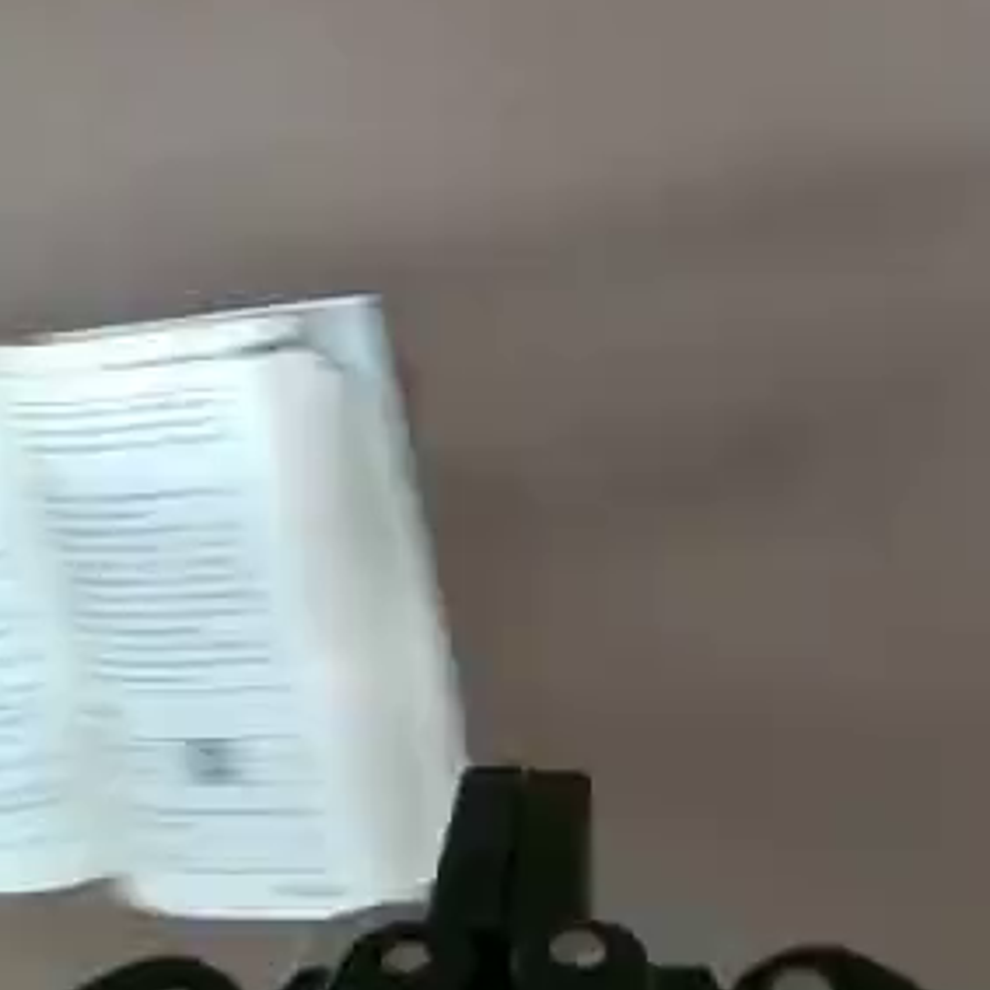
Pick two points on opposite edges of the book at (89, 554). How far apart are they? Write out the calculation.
True size ~ 23.9 cm
Edges: (62, 336), (134, 902)
Size in pixels = sqrt((134 - 62)**2 + (902 - 336)**2) = 571 px
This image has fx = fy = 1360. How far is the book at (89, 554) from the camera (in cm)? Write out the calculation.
Distance from the camera = focal length * true size / size in pixels = 1360 * 23.9 / 571 = 56.9 cm
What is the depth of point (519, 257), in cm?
48.4
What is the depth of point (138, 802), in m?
0.551
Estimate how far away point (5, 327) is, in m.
0.575
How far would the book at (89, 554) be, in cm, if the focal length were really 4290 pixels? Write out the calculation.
Distance from the camera = focal length * true size / size in pixels = 4290 * 23.9 / 571 = 179.6 cm
